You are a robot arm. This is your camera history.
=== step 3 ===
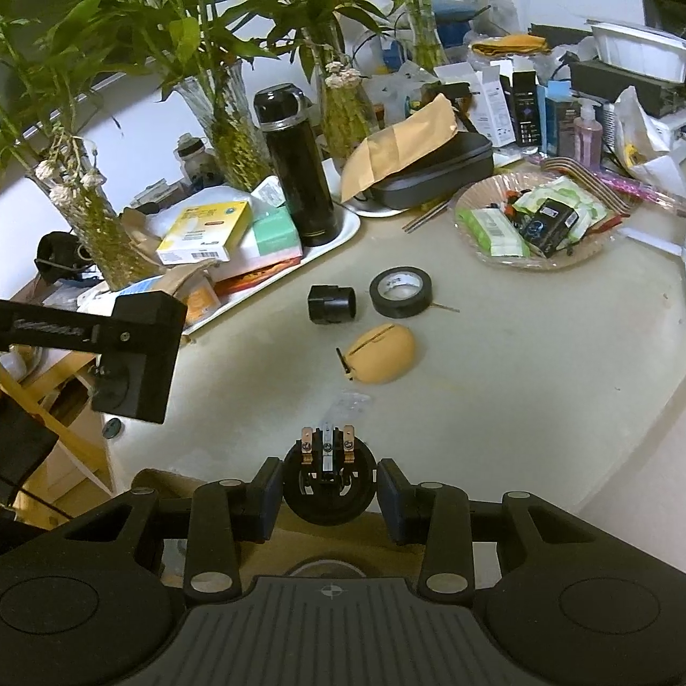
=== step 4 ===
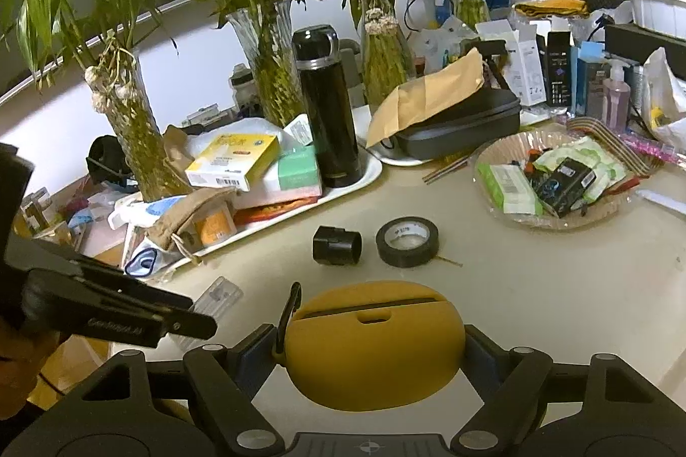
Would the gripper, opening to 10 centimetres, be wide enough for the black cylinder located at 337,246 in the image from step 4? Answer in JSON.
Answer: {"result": true}
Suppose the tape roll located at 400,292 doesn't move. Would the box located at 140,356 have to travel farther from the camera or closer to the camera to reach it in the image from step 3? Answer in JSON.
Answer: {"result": "farther"}
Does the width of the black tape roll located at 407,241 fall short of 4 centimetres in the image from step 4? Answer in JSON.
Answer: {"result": false}
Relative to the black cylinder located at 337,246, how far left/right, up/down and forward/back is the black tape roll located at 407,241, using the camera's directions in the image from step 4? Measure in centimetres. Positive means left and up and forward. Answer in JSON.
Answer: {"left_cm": -7.9, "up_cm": 0.5, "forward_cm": 3.4}
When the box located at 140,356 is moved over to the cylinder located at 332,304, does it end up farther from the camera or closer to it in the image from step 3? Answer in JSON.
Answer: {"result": "farther"}
